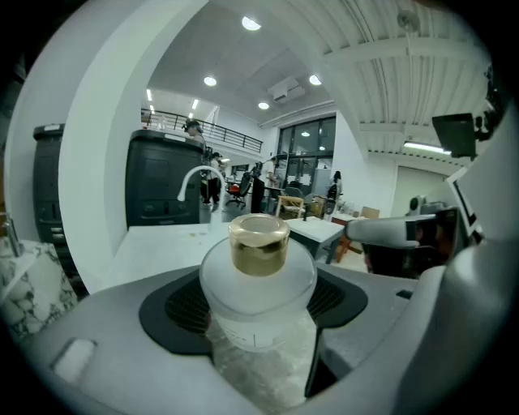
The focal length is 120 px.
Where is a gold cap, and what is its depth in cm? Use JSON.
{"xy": [258, 237], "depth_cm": 6.8}
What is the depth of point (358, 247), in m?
2.178
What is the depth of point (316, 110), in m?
4.553
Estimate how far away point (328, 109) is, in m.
4.147
